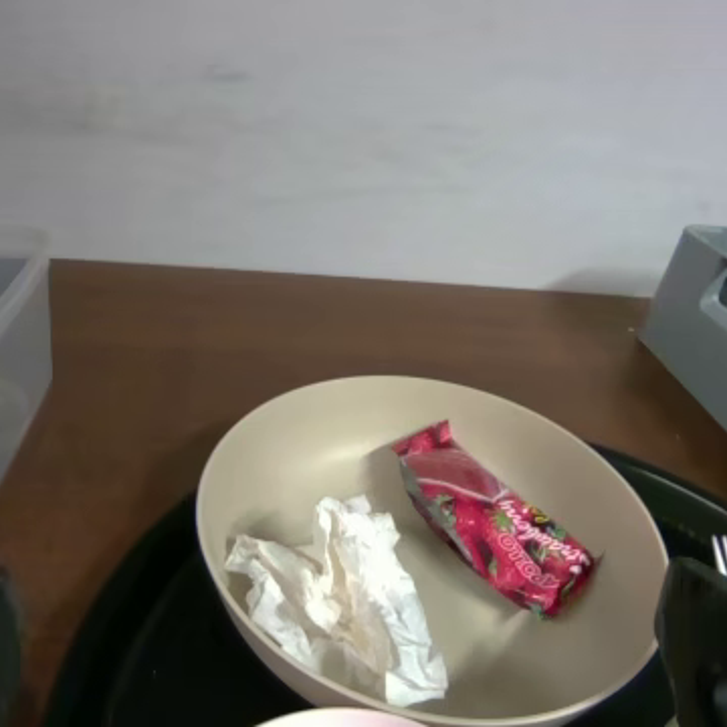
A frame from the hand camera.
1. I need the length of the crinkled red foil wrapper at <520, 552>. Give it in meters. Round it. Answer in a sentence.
The longest measurement of the crinkled red foil wrapper at <520, 552> is around 0.12 m.
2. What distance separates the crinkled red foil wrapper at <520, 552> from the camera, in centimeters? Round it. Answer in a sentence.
The distance between the lens and the crinkled red foil wrapper at <520, 552> is 30 cm.
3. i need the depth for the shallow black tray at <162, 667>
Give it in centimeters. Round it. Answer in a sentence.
From where the picture was taken, the shallow black tray at <162, 667> is about 26 cm away.
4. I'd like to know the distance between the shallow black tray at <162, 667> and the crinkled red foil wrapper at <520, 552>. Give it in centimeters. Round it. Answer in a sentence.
The direct distance between the shallow black tray at <162, 667> and the crinkled red foil wrapper at <520, 552> works out to 16 cm.
